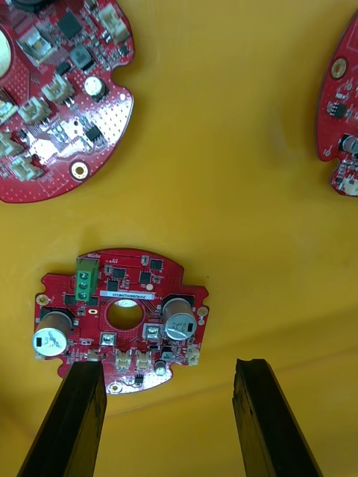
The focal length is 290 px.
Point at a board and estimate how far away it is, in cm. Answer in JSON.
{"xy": [120, 317], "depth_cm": 16.0}
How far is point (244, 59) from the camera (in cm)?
11.4
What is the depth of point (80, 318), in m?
0.154
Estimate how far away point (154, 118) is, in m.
0.121
